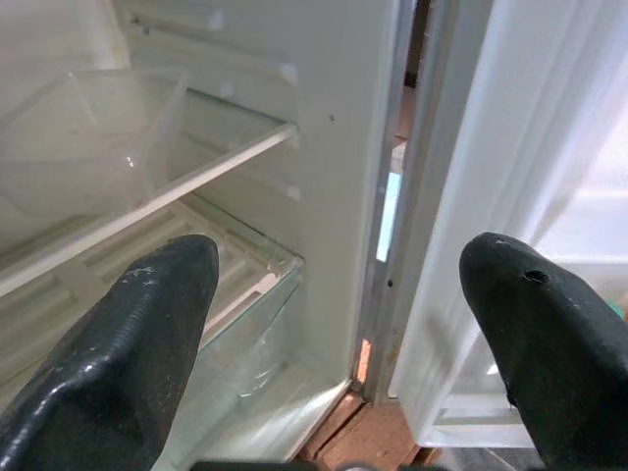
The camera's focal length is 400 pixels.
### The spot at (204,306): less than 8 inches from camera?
yes

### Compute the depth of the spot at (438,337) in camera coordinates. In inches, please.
Close to 15.7 inches.

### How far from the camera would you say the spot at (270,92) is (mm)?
Estimated at 367 millimetres.

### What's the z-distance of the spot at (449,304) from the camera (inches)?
The camera is 14.3 inches from the spot at (449,304).

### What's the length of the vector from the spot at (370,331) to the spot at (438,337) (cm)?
It's about 12.8 centimetres.

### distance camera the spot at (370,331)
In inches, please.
About 20.2 inches from the camera.

